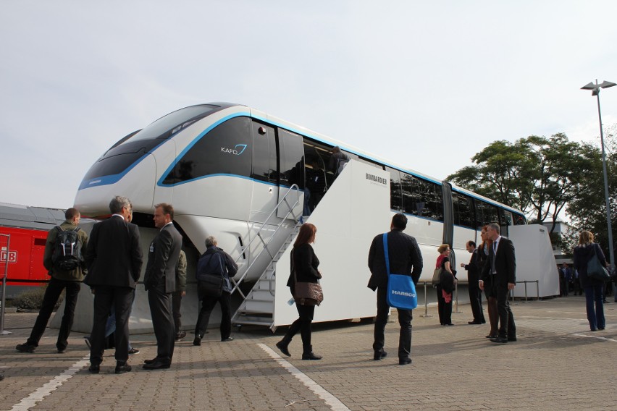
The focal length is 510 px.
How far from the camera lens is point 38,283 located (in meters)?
16.5

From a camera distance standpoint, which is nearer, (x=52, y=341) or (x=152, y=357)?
(x=152, y=357)

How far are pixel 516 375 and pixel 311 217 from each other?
15.3ft

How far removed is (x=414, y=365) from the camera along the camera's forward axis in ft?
20.1

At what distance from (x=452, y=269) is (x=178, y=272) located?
22.7 feet

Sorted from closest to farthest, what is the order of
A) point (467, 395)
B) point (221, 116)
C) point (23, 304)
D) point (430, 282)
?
point (467, 395), point (221, 116), point (23, 304), point (430, 282)

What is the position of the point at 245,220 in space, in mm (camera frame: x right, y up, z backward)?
(-1185, -281, -9602)

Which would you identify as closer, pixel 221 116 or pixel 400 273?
pixel 400 273

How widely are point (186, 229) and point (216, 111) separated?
89.8 inches

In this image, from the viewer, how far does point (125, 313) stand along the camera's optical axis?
557 cm

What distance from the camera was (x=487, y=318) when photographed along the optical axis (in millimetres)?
12641

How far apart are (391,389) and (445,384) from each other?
26.2 inches

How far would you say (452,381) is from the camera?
5.21m

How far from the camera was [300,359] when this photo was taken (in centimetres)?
642

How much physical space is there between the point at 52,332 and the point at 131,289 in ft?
14.8

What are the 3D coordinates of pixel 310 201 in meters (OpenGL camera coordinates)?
(0.04, 0.09, -11.23)

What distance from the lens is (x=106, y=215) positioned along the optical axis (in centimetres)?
899

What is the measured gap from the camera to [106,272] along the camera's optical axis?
5484 mm

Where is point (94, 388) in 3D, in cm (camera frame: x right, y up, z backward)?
(-194, -167, -461)

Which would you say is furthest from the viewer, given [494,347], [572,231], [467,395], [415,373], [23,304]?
[572,231]

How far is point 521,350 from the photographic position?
24.3 feet

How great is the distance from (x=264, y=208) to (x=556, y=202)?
35.2 m

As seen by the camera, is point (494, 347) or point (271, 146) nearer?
point (494, 347)
